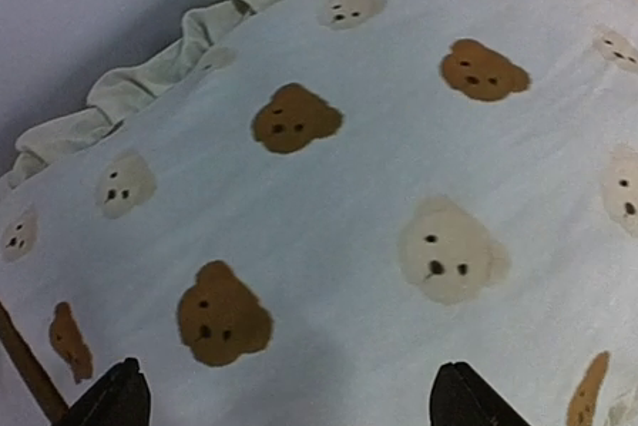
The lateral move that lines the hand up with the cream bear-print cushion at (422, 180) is 5 cm right.
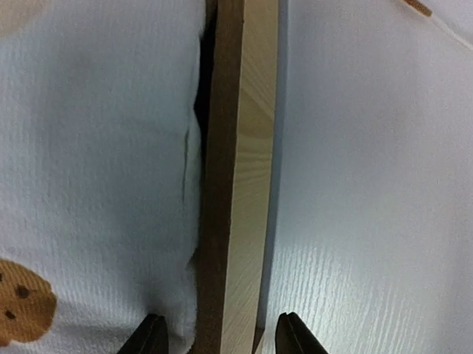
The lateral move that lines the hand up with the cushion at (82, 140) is 4 cm left.
